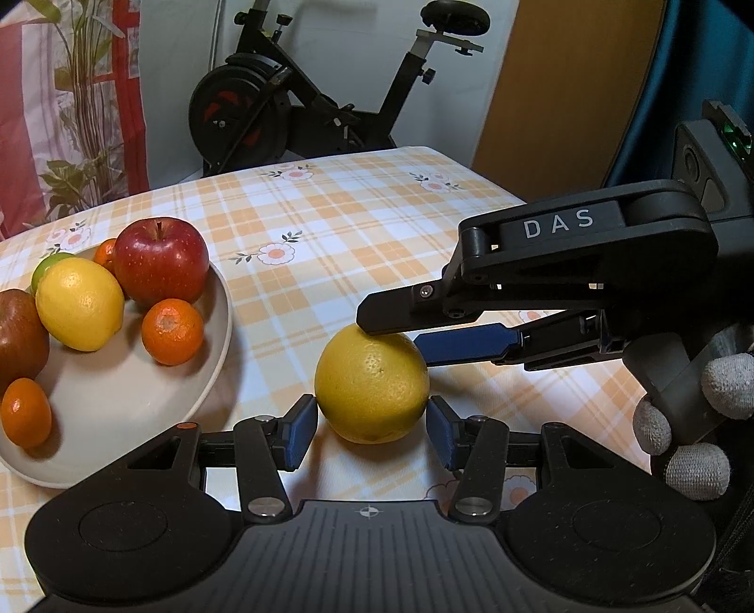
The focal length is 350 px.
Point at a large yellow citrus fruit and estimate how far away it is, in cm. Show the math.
Pixel: (372, 385)
Edge pixels: (359, 444), (382, 335)
Size in the image = √((382 - 359)² + (444 - 335)²) = 111 px
True size ≈ 4.8 cm
Depth = focal length · true size / size in the image = 350 · 4.8 / 111 = 15.1 cm
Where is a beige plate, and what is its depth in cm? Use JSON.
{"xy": [142, 410], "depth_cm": 16.2}
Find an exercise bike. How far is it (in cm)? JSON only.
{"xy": [292, 95], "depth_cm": 105.2}
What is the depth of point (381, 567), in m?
0.05
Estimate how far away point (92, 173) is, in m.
0.57
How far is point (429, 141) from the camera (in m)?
1.24
